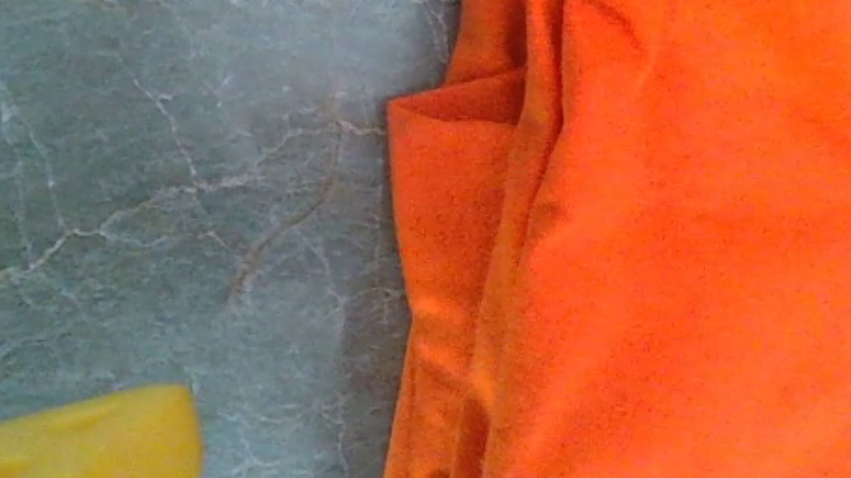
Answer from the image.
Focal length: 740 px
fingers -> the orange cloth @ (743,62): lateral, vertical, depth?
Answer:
43 millimeters to the right, 20 millimeters up and 71 millimeters forward
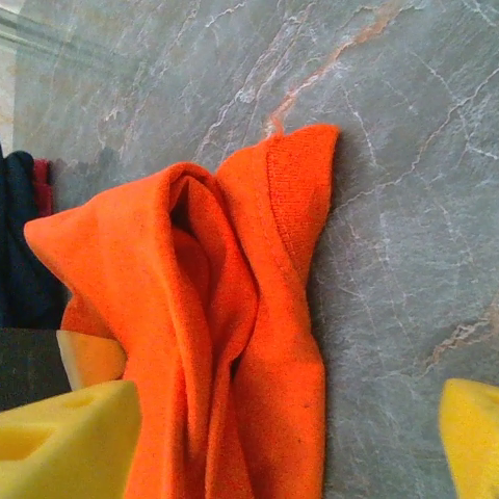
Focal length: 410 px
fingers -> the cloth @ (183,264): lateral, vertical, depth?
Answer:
39 millimeters to the left, 1 millimeter up and 63 millimeters forward
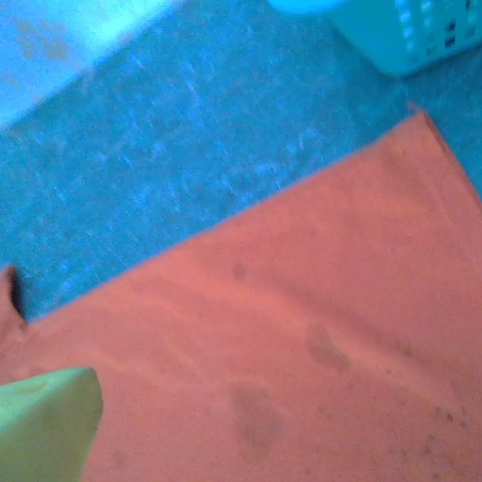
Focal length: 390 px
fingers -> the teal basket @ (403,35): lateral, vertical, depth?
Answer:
56 millimeters to the right, 78 millimeters up and 160 millimeters forward
